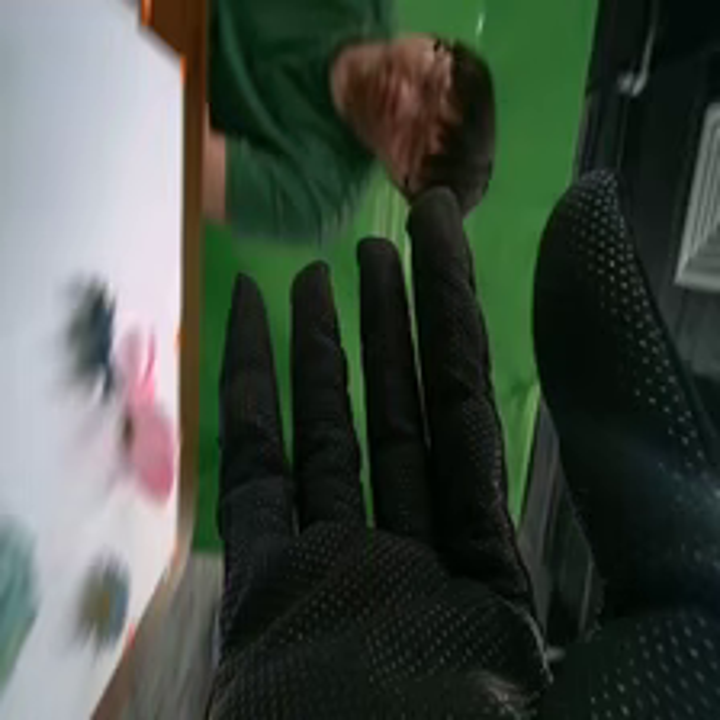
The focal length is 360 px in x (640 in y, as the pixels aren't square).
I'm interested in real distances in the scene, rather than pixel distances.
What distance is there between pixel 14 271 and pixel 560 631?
9.356 feet

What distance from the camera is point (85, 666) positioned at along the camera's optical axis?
0.26 meters

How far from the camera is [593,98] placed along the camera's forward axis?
247.8cm

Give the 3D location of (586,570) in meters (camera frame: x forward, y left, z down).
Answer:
(2.233, -1.383, 0.743)

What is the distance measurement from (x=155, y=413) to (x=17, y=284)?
108mm

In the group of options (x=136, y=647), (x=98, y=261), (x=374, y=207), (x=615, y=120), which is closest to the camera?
(x=98, y=261)

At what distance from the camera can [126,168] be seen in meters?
0.27

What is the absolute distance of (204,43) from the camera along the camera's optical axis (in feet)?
1.29

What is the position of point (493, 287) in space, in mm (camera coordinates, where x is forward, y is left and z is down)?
(1396, -500, -152)

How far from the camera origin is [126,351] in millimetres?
285

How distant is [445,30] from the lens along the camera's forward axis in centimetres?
127.4

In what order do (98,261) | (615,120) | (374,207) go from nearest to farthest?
1. (98,261)
2. (374,207)
3. (615,120)

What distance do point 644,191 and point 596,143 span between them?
0.43 metres

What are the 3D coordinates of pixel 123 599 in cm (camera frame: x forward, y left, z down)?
(26.5, 17.6, 10.0)

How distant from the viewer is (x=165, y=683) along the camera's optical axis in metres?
1.83

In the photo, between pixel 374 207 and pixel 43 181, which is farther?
pixel 374 207

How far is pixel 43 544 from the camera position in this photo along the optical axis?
0.704 ft

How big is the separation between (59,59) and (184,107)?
6.21 inches

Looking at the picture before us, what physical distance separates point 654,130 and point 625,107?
223 mm

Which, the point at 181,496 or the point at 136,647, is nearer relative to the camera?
the point at 136,647

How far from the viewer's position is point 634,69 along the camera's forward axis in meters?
2.23

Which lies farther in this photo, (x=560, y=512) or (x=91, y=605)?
(x=560, y=512)

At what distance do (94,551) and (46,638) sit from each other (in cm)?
4.4
